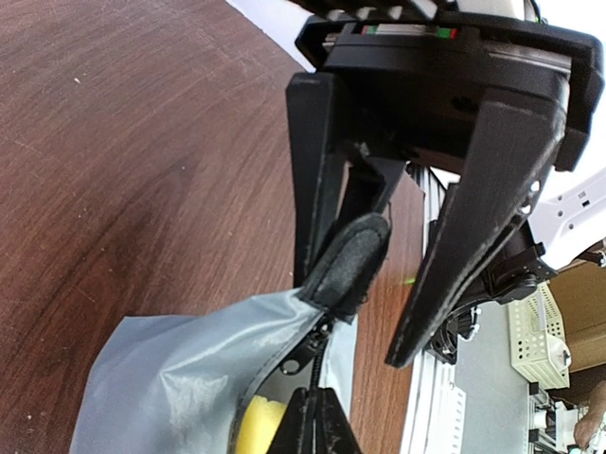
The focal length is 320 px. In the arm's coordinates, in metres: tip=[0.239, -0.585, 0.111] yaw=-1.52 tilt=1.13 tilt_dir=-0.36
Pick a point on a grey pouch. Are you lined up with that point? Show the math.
Grey pouch: pixel (173, 382)
Going straight down, the gripper lands at: (203, 399)
Offset right in the picture ≈ -0.044 m
Offset up in the picture ≈ 0.001 m
Picture right, in the arm's axes = (cos(yaw), sin(yaw)) = (cos(-1.52), sin(-1.52)) = (0.051, -0.999)
Picture up, in the arm's axes = (-sin(yaw), cos(yaw)) = (0.999, 0.051)
Move = offset right × picture right + offset up × picture up = -0.044 × (0.051, -0.999) + 0.001 × (0.999, 0.051) = (-0.001, 0.044) m
Target = tip + move = (0.239, -0.585) + (-0.001, 0.044) = (0.238, -0.541) m
Distance to move = √((-0.001)² + 0.044²) = 0.044 m
Lined up (within 0.02 m)? 0.044 ≥ 0.02, so no
